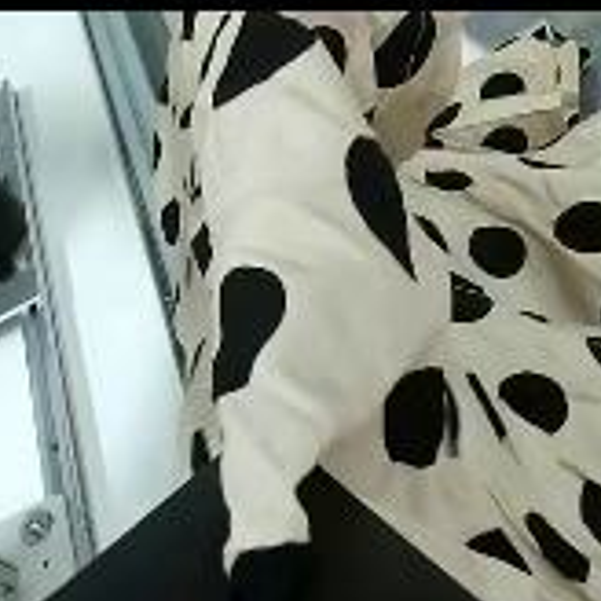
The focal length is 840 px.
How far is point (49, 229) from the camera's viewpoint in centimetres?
64.8

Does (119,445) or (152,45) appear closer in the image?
(119,445)

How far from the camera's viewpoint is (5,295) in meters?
0.588

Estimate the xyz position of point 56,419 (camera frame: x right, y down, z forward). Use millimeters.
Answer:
(-153, 75, 518)

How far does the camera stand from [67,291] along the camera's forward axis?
59.6 centimetres

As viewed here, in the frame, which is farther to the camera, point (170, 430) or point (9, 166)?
point (9, 166)

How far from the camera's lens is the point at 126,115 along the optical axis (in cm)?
70.5

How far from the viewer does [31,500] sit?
1.615 feet

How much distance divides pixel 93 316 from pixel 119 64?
0.289 m

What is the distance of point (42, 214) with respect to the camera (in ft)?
2.170

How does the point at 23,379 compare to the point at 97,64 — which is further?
the point at 97,64

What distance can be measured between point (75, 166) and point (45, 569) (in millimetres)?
354

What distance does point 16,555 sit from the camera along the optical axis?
1.519 ft

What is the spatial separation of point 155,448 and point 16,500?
96mm

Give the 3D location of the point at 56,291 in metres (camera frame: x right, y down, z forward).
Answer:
(-0.174, -0.007, 0.596)

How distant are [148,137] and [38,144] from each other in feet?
0.388

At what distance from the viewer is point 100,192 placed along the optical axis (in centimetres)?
65.5

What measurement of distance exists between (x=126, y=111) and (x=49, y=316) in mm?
217

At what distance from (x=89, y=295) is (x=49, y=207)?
0.390ft

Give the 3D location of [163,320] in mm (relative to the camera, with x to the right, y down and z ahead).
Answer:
(-90, 13, 545)

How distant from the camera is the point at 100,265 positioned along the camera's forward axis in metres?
0.602
